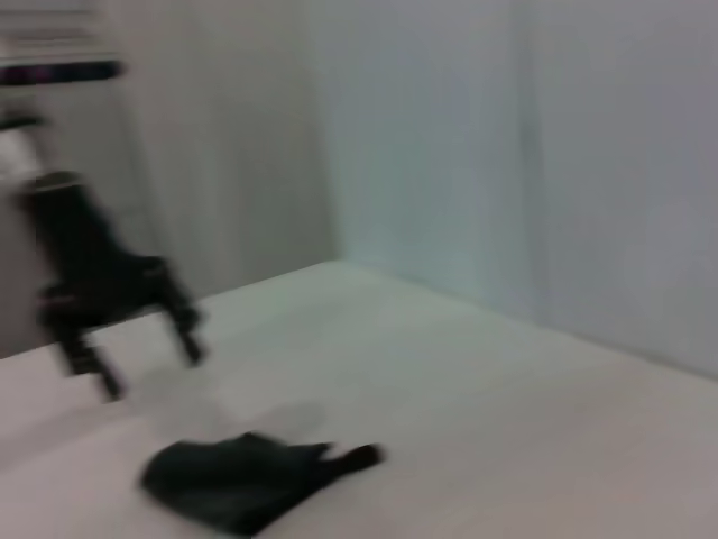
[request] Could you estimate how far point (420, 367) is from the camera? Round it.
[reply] ~67 centimetres
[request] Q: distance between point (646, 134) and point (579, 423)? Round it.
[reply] ~24 centimetres
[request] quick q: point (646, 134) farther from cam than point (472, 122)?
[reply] Nope
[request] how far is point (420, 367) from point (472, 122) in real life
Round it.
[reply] ~26 centimetres
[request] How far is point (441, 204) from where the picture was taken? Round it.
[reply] ~78 centimetres
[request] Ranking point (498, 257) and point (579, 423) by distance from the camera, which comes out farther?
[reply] Point (498, 257)
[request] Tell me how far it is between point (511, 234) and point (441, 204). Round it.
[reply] ~10 centimetres
